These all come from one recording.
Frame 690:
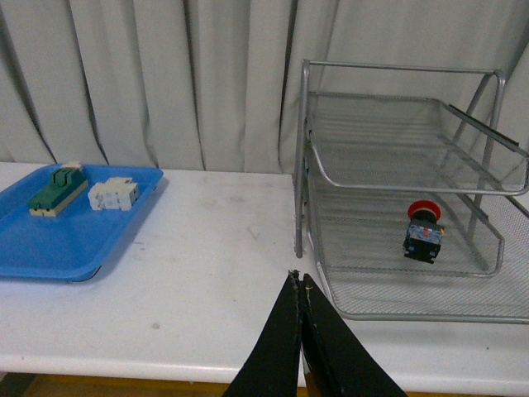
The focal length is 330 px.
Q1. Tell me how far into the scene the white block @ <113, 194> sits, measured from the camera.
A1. around 58.2 cm

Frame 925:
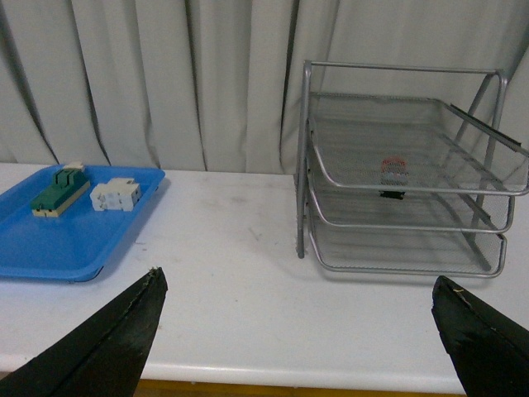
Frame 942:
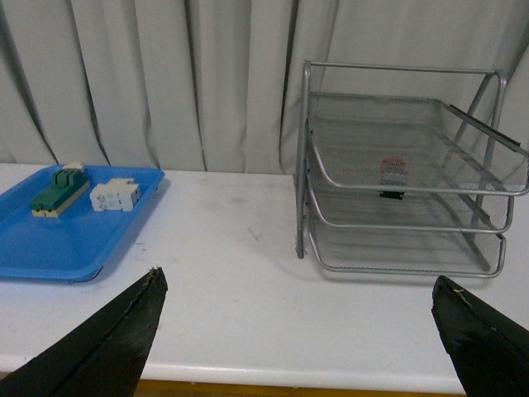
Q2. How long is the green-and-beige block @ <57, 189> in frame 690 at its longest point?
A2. around 12.0 cm

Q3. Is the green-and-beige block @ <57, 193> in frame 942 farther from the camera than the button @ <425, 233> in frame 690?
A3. yes

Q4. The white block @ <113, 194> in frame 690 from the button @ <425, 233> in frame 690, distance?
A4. around 49.9 cm

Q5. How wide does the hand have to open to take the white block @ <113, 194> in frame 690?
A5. around 8.7 cm

